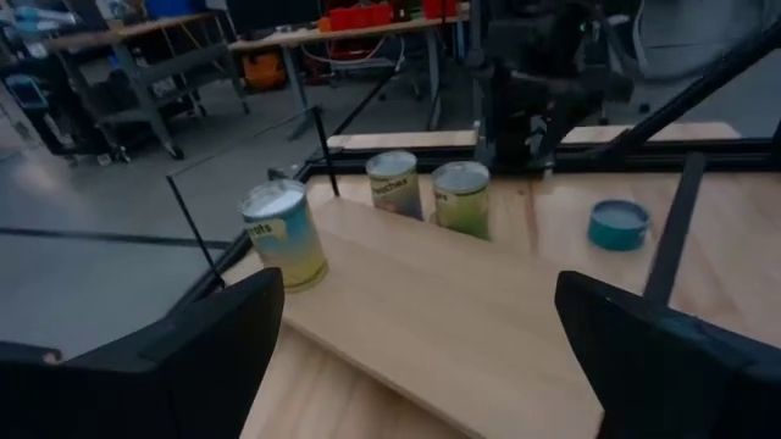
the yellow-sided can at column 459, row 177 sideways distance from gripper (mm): right by 65
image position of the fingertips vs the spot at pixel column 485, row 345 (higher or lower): higher
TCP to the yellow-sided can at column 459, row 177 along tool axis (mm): 356
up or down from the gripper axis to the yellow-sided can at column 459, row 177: down
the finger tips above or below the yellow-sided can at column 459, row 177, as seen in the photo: below
